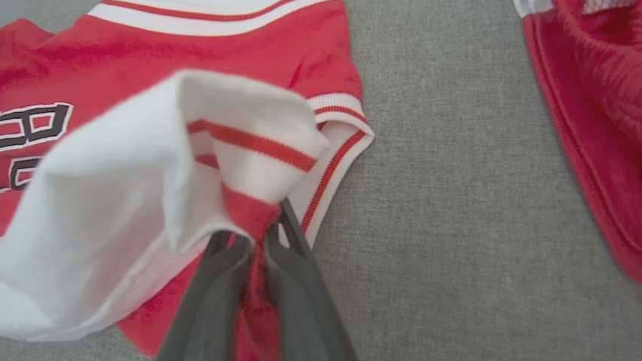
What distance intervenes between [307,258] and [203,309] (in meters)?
0.024

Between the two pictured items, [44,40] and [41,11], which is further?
[41,11]

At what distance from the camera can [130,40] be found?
0.592ft

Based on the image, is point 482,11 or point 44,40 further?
point 44,40

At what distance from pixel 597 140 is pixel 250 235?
0.120 metres

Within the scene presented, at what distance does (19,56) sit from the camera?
0.186 meters

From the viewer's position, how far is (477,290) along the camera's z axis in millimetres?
127

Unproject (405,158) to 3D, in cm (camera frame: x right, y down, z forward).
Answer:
(3.2, -0.9, 14.6)

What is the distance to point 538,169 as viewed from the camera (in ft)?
0.449

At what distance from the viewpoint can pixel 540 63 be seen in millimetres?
149

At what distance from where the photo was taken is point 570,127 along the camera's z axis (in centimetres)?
13.5

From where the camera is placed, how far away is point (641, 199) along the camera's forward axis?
0.404 ft

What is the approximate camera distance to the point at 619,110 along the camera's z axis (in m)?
0.114

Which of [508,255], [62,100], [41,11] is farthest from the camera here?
[41,11]

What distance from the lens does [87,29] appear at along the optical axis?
0.184m

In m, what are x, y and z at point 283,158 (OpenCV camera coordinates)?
(-0.009, -0.005, 0.087)

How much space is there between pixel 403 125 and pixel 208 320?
113mm

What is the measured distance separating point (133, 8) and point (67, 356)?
0.571ft

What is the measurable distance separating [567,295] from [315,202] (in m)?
0.083

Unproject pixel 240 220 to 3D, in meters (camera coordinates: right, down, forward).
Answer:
(-0.019, 0.009, 0.085)

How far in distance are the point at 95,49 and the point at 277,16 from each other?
10.4 centimetres

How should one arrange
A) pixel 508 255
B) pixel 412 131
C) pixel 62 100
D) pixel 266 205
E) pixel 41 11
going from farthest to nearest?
pixel 41 11
pixel 62 100
pixel 412 131
pixel 508 255
pixel 266 205
